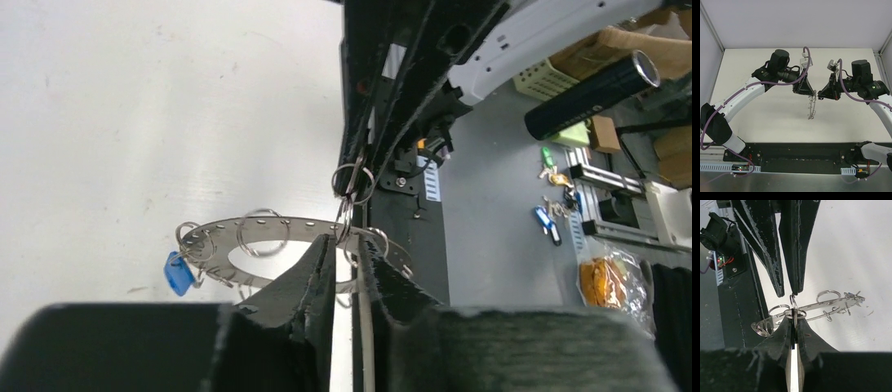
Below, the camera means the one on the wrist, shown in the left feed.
The range from the camera to the black cylinder seen at x=592, y=86 is 630 mm.
The flat grey disc seen at x=315, y=224 lies at roughly 167 mm from the camera.
From the image, the width of the black cylinder seen at x=592, y=86 is estimated at 64 mm.
